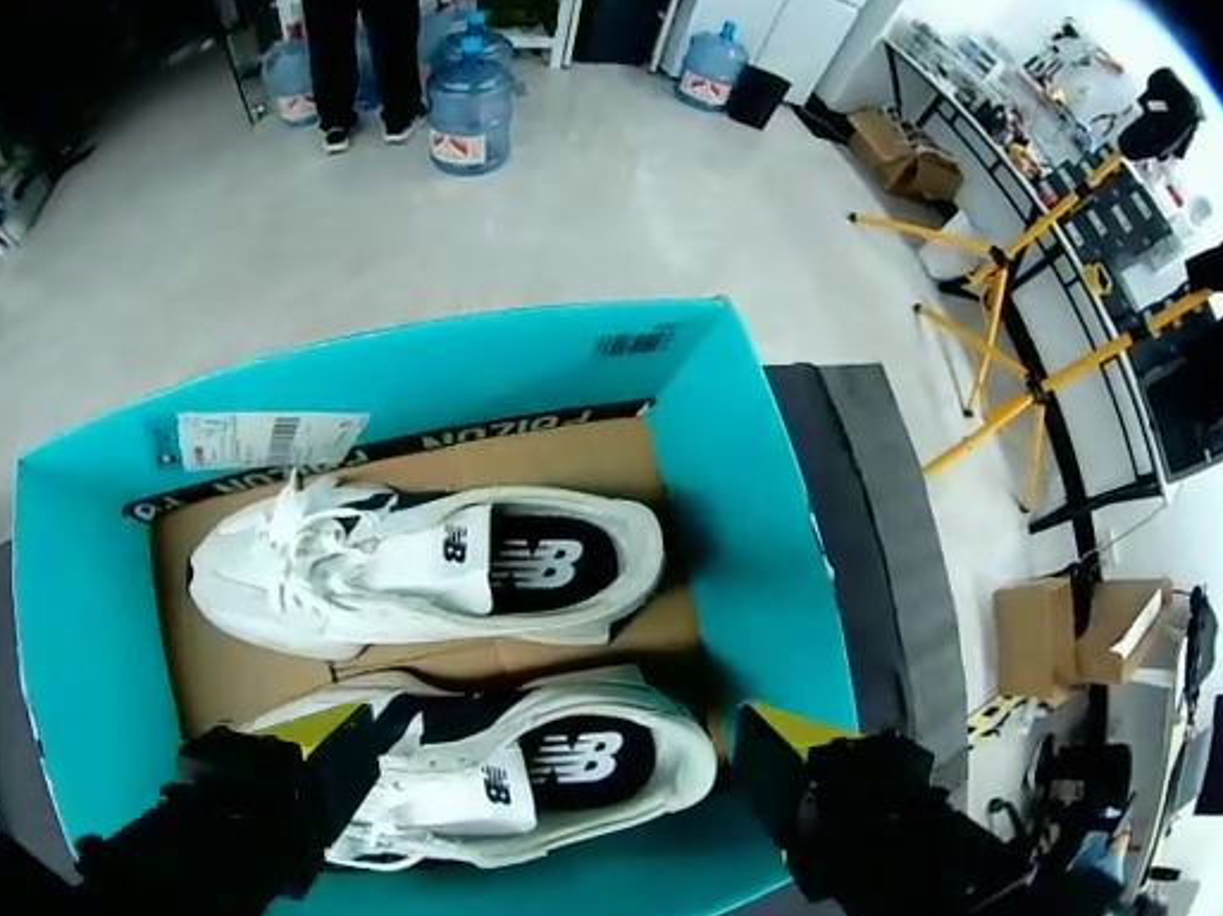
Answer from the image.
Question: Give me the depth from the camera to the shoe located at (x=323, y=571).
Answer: roughly 23.0 cm

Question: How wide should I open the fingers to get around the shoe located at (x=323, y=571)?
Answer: roughly 7.1 cm

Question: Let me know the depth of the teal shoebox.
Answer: roughly 24.7 cm

